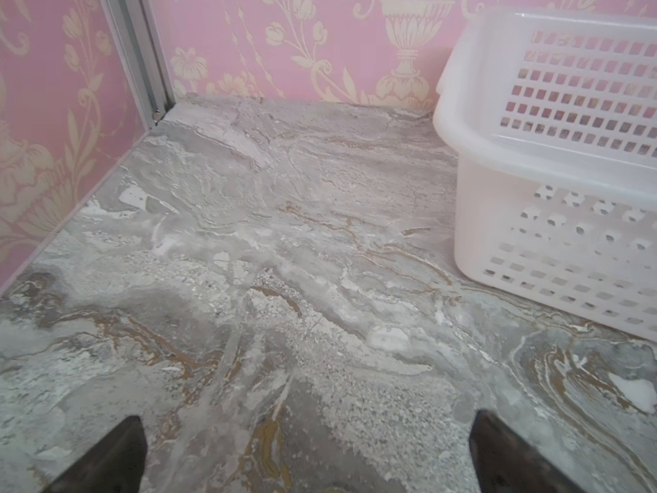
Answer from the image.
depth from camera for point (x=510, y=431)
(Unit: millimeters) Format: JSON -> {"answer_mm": 85}
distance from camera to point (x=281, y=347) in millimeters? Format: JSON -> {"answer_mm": 192}
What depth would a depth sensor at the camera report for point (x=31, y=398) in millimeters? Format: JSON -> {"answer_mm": 165}
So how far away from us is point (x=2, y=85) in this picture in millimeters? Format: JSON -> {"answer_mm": 249}
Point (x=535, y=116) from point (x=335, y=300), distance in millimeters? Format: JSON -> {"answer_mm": 270}
